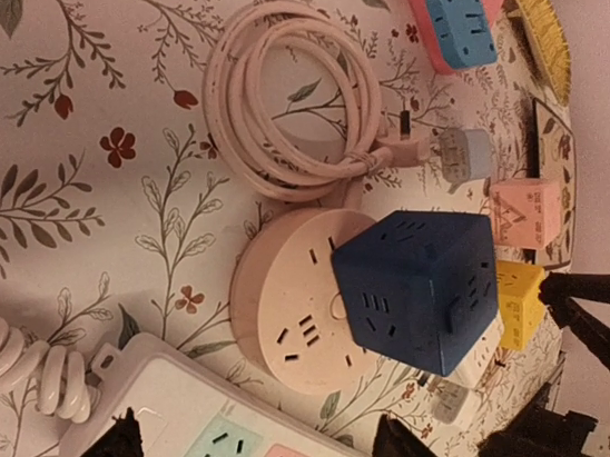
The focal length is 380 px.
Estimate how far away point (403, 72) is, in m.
0.242
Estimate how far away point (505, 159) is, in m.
0.336
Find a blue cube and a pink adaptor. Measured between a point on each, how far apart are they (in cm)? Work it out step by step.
Blue cube: at (414, 275), depth ≈ 14.2 cm
Pink adaptor: at (288, 316), depth ≈ 17.5 cm
Difference in the image plane ≈ 5.2 cm
Depth difference = 17.5 - 14.2 = 3.3 cm
Total distance = √(difference in the image plane² + depth difference²) = √(5.2² + 3.3²) = 6.2 cm
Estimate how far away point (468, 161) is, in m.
0.250
